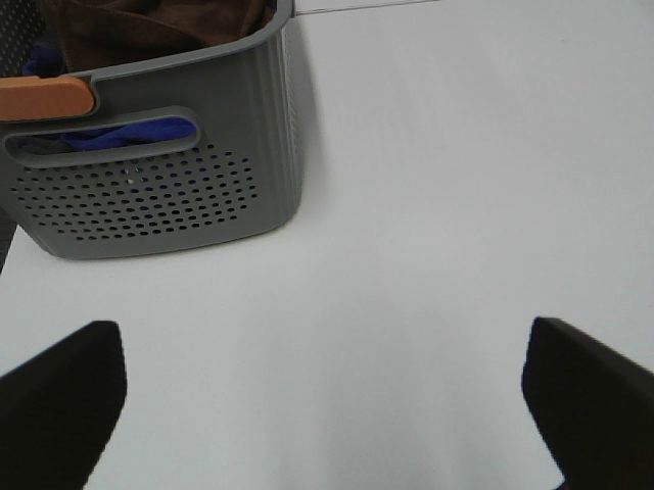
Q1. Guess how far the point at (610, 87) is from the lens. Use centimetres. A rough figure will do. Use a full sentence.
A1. From where the picture was taken, the point at (610, 87) is about 54 centimetres away.

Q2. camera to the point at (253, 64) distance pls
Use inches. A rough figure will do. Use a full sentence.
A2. The camera sees the point at (253, 64) at a depth of 12 inches.

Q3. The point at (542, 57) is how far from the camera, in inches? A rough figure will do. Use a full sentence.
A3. The point at (542, 57) lies at roughly 23 inches from the camera.

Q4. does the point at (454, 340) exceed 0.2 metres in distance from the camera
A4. yep

